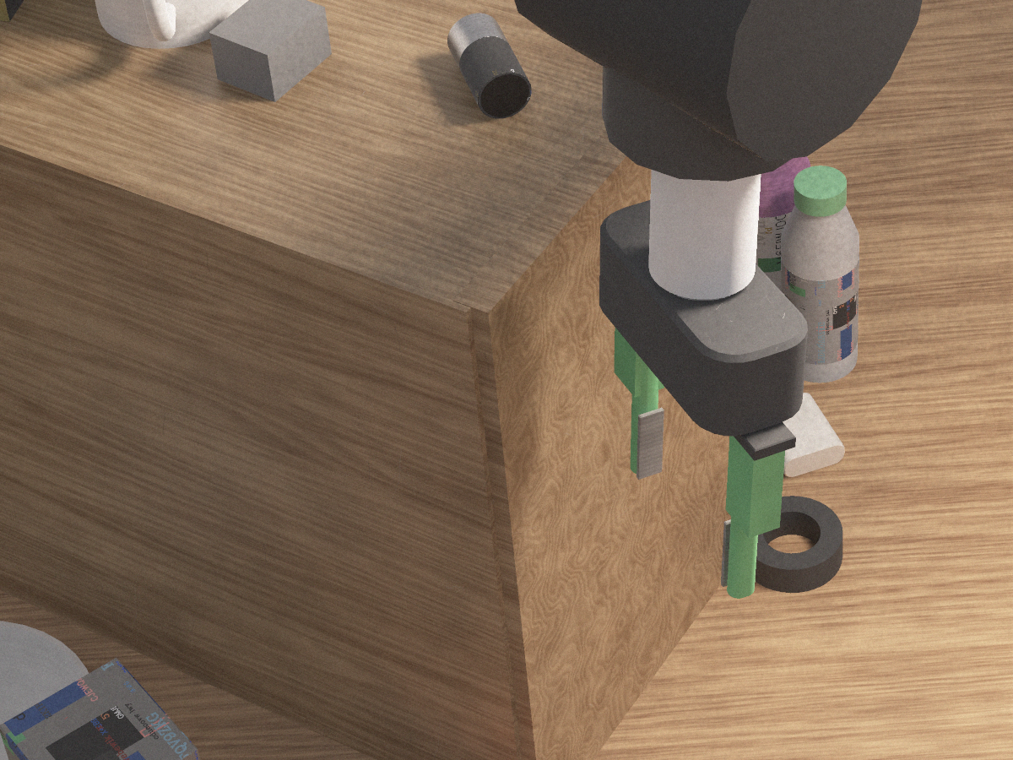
> Is the separation between the block @ column 270, row 46 and the camera under 9.3 feet? Return JSON.
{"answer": true}
> Is the separation between pixel column 570, row 539 and the camera under 2 feet? Return JSON.
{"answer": false}
> Is the separation between the bottle @ column 823, row 271 and the camera under 3 feet? Return JSON.
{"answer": false}
> Is the separation between the battery @ column 489, row 66 and the camera under 2 feet? Return JSON.
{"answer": false}
> Is the separation between pixel column 461, row 636 and the camera under 2.2 feet? Return JSON.
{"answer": false}
> Is the separation between pixel column 1005, row 338 and the camera under 3 feet? Return JSON.
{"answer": false}
